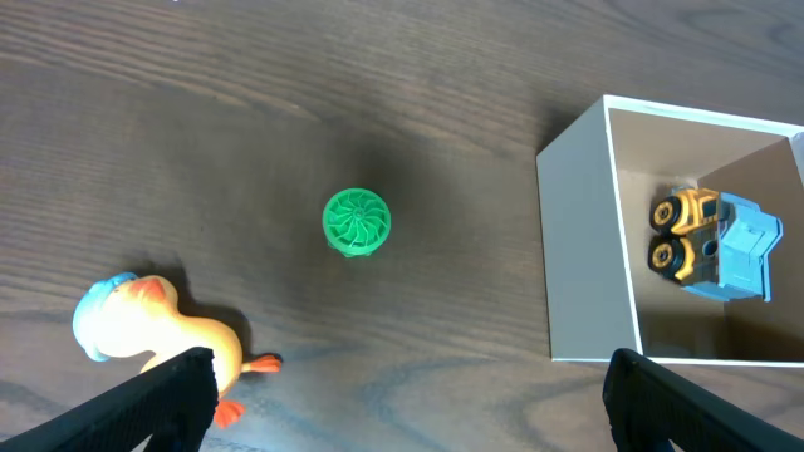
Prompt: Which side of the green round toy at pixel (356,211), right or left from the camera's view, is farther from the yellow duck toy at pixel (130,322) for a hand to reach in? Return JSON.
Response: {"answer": "right"}

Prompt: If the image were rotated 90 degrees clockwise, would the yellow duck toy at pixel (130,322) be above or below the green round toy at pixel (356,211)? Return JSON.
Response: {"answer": "above"}

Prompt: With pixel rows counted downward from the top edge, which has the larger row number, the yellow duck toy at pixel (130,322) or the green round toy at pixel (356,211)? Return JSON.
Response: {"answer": "the yellow duck toy"}

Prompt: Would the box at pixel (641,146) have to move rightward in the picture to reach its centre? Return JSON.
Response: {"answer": "no"}

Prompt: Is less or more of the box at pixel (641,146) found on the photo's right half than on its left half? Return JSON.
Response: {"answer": "more"}

